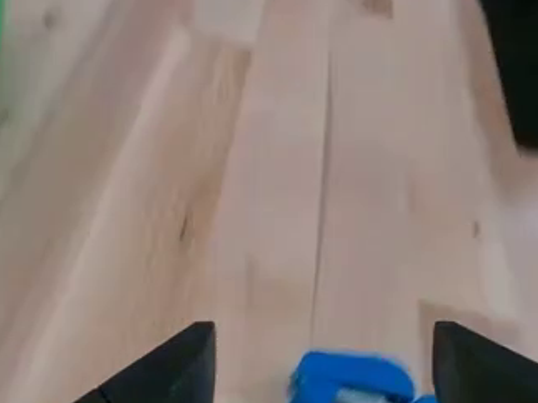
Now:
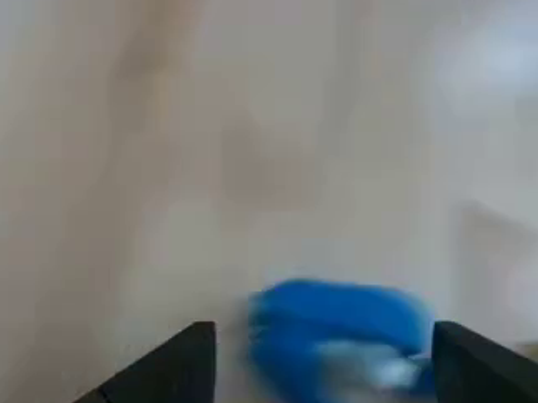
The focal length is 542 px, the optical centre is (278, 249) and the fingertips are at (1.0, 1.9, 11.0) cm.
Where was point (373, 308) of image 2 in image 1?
[369, 368]
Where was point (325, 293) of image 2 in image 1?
[335, 359]
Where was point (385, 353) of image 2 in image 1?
[381, 401]
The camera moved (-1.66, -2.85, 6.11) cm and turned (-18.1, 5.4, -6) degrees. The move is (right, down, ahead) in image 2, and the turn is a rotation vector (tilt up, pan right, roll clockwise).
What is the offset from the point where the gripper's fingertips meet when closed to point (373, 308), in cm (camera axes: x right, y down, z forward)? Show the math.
In image 1: (369, 368)
Lens distortion: small
With the camera's turn undone = (369, 368) rotated by (18.1, -5.4, 6) degrees = (312, 201)
Disparity in y = 201 − 308 = -107 px
Pixels from centre = 201 − 249 = -48 px
Depth = (focal length × move down − pixels from centre × move ahead) / disparity = (542 × (-2.85) − (-48) × 6.11) / (-107) = (-1544.7 − (-293.28)) / (-107) = -1251.42 / (-107) = 11.7 cm
Right of the camera = (x − centre x) × depth / focal length = (373 − 278) × 11.7 / 542 = 2.1 cm
Down from the camera = (y − centre y) × depth / focal length = (308 − 249) × 11.7 / 542 = 1.3 cm
From the fingertips = (right, down, depth) − fingertips = (2.1, 1.3, 11.7) − (1.0, 1.9, 11.0) = (1.1, -0.6, 0.7) cm
Would the fingertips close on that exact spot? maybe
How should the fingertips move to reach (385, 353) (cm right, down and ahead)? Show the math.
In image 1: (381, 401)
Lens distortion: small
With the camera's turn undone = (381, 401) rotated by (18.1, -5.4, 6) degrees = (319, 232)
Disparity in y = 232 − 353 = -121 px
Pixels from centre = 232 − 249 = -17 px
Depth = (focal length × move down − pixels from centre × move ahead) / disparity = (542 × (-2.85) − (-17) × 6.11) / (-121) = (-1544.7 − (-103.87)) / (-121) = -1440.83 / (-121) = 11.9 cm
Right of the camera = (x − centre x) × depth / focal length = (385 − 278) × 11.9 / 542 = 2.3 cm
Down from the camera = (y − centre y) × depth / focal length = (353 − 249) × 11.9 / 542 = 2.3 cm
From the fingertips = (right, down, depth) − fingertips = (2.3, 2.3, 11.9) − (1.0, 1.9, 11.0) = (1.3, 0.4, 0.9) cm
Would the fingertips close on that exact spot? maybe
